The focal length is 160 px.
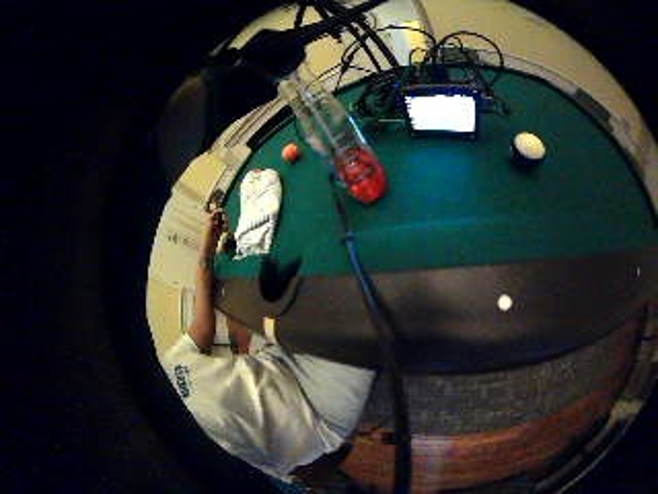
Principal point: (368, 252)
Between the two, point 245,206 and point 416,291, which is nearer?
point 416,291

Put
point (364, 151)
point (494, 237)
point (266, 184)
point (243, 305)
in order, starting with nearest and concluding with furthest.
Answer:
point (494, 237) < point (364, 151) < point (243, 305) < point (266, 184)

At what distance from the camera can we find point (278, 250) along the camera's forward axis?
0.310 metres

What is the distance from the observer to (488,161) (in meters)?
0.187

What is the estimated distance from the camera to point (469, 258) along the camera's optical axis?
0.411 ft

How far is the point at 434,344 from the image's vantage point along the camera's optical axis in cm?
11.4

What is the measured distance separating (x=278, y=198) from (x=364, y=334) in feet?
1.242

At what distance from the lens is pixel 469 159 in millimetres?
202

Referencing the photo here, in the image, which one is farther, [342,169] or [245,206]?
[245,206]

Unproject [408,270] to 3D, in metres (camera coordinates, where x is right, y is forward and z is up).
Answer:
(0.038, 0.145, -0.017)

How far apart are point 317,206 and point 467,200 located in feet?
0.885

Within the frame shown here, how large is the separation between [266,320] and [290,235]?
179mm

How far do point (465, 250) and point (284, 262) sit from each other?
0.302 m

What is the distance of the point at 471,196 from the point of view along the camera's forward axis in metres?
0.182

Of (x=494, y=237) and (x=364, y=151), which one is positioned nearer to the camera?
(x=494, y=237)

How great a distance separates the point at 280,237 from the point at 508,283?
39.3 centimetres

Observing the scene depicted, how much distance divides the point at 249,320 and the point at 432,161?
0.423 m

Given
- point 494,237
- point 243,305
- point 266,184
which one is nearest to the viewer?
point 494,237

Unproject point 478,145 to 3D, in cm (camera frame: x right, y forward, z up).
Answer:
(19.7, 20.2, 19.4)

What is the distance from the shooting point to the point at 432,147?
23.8 cm

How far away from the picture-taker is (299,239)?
0.292 meters

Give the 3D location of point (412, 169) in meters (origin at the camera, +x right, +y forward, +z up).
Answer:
(0.075, 0.239, 0.141)

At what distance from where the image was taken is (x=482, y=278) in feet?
0.374
